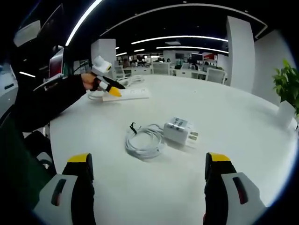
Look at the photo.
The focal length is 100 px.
Checking the white charger near (179, 130) against the white desk near (224, 116), the one with less depth is the white charger.
The white charger near (179, 130) is roughly 0.047 metres across.
